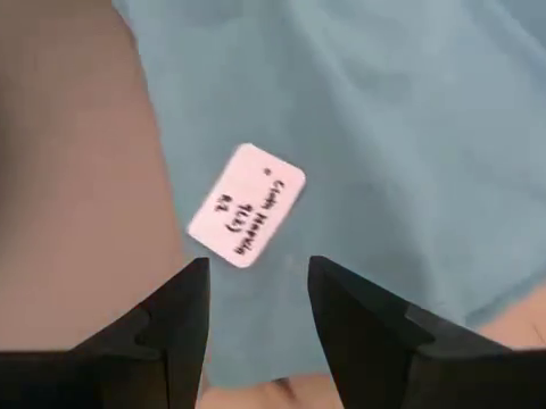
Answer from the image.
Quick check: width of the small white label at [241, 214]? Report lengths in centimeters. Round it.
Around 3 cm across.
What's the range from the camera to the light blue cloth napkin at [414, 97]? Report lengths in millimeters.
The depth is 172 mm.
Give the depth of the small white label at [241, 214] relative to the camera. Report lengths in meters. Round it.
Looks like 0.17 m.
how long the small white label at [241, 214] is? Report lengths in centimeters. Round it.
5 cm.
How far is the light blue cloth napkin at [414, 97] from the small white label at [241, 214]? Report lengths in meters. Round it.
Estimated: 0.10 m.
